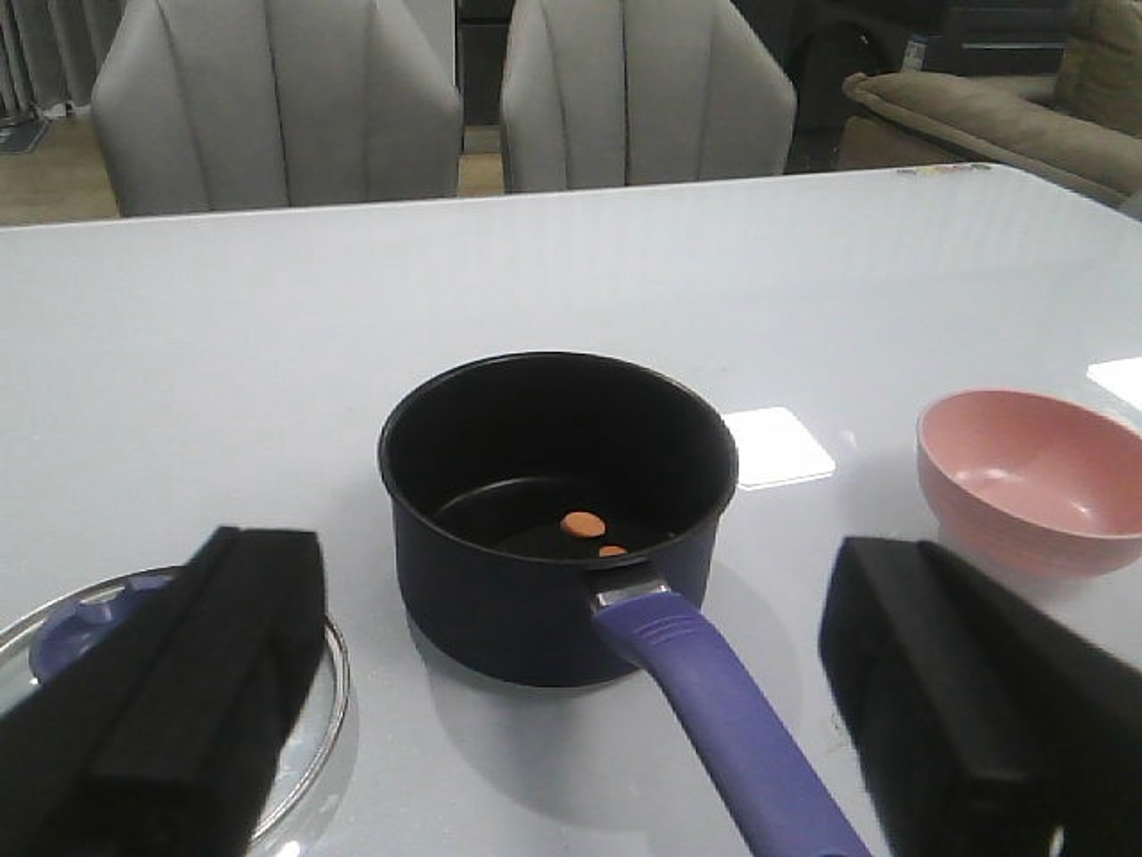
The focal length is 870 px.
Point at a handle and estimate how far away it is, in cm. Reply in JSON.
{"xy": [732, 732], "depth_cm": 27.2}
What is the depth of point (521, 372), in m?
0.49
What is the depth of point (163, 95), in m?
1.18
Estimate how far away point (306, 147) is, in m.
1.31
